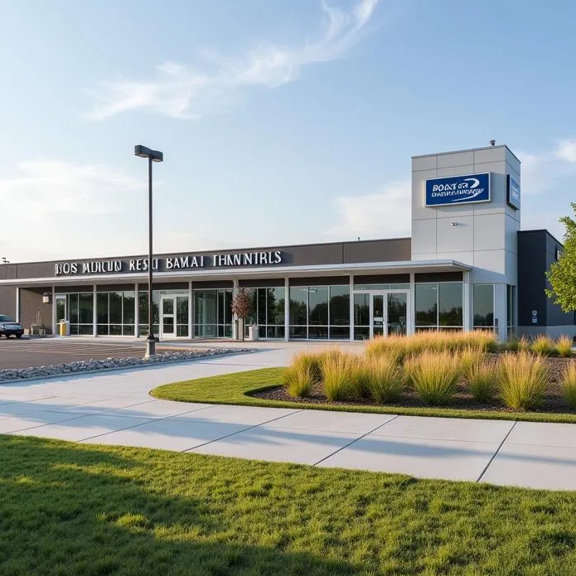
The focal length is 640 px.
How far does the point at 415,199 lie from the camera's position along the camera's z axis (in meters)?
33.8

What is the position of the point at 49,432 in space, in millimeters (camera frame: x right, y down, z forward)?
(-3425, 2069, 9058)

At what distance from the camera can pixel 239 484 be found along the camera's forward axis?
6.22 meters

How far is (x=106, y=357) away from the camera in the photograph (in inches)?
941

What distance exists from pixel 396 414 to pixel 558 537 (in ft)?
19.0

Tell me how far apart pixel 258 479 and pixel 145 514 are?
4.63 feet

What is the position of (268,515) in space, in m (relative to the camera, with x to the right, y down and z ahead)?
(-0.17, 1.87, 5.32)

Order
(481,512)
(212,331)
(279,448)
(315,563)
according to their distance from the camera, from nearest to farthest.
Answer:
(315,563)
(481,512)
(279,448)
(212,331)

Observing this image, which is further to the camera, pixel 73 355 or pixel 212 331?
pixel 212 331

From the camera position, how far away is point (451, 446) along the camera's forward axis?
8.14 meters

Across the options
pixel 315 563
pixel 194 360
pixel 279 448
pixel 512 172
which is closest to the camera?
pixel 315 563

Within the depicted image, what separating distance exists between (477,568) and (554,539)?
34.6 inches

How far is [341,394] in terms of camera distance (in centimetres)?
1220

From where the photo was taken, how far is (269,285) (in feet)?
123

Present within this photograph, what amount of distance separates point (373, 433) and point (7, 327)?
36179mm

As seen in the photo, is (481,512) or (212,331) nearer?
(481,512)

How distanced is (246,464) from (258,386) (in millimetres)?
6814

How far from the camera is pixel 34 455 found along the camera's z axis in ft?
24.5

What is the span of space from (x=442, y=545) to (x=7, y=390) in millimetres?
11793

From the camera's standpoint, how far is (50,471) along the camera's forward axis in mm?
6685

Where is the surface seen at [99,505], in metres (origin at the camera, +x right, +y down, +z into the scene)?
(-1.66, 1.90, 5.57)

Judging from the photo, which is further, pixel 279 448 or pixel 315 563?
pixel 279 448

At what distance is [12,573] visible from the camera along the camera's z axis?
4.19 metres
